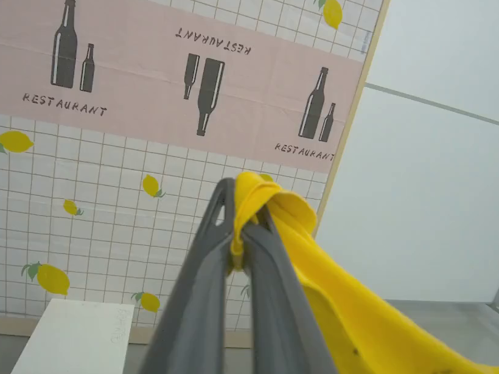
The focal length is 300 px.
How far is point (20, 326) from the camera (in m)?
0.801
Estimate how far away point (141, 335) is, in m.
0.875
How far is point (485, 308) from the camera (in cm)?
149.0
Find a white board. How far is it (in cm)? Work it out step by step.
Pixel: (72, 357)
Opposite edges: (25, 346), (125, 355)
Size in pixels = √((125 - 25)² + (355 - 346)²) = 100 px
True size ≈ 22.4 cm
Distance = focal length × true size / size in pixels = 300 × 22.4 / 100 = 67.2 cm
